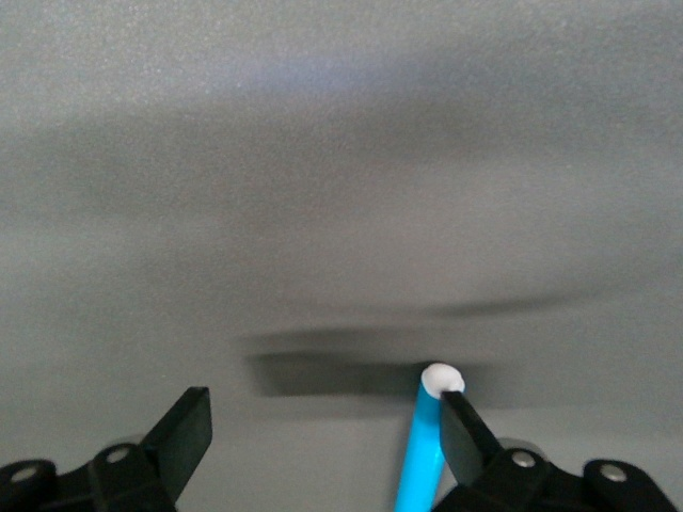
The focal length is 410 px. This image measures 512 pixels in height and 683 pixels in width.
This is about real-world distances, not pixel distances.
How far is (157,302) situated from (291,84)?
88 mm

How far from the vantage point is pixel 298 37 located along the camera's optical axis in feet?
0.335

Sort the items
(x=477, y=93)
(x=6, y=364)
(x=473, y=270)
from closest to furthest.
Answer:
(x=477, y=93) → (x=473, y=270) → (x=6, y=364)

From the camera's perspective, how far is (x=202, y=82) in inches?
4.29

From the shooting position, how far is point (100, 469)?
102 mm

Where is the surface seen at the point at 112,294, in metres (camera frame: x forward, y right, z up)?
(0.145, -0.082, -0.013)

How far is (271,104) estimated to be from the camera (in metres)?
0.110

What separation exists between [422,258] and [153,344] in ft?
0.343

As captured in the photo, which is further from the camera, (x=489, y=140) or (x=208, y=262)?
(x=208, y=262)

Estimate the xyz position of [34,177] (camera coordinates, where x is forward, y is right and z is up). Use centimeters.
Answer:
(12.7, -9.6, 2.5)

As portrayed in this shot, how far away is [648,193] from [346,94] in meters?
0.086

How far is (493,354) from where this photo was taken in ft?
0.463

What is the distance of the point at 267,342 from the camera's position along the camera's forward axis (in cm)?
14.8

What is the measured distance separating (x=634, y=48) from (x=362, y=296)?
0.096 metres

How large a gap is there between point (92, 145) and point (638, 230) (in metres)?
0.160

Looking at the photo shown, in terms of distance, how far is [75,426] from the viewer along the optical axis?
0.181 m

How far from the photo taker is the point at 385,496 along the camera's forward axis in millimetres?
183

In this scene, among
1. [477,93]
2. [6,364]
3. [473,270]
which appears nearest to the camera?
[477,93]

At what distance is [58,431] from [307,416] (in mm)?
117

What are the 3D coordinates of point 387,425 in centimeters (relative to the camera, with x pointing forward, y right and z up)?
(16.2, 1.7, -6.6)

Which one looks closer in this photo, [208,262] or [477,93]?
[477,93]

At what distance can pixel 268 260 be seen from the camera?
132 mm
